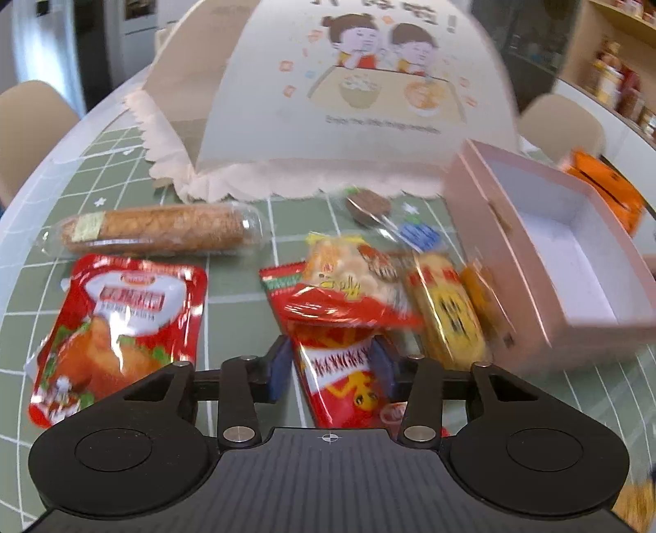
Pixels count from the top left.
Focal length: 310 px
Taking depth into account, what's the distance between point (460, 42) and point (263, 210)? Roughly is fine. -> Around 298 mm.
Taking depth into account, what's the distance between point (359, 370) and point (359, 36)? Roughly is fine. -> Around 299 mm.
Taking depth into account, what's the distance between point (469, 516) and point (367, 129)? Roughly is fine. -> Around 295 mm.
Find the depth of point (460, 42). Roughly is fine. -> Around 255 mm.
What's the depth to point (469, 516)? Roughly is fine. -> Around 35 mm.
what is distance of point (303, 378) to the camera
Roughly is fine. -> Around 154 mm.
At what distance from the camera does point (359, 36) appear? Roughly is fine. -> Around 239 mm.
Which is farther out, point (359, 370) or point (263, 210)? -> Point (263, 210).
